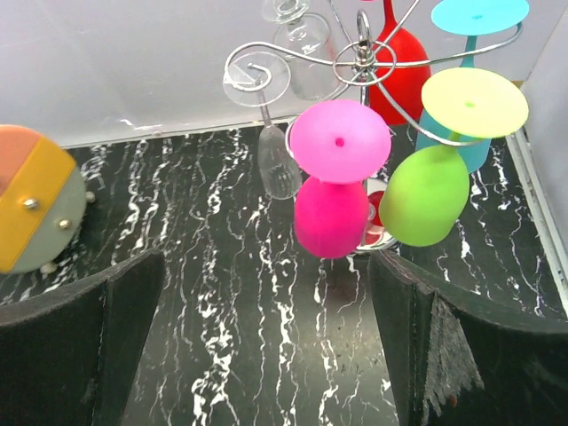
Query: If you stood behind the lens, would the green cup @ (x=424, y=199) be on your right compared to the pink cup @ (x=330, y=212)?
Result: Yes.
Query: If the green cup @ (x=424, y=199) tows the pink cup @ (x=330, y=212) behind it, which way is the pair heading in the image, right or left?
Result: Right.
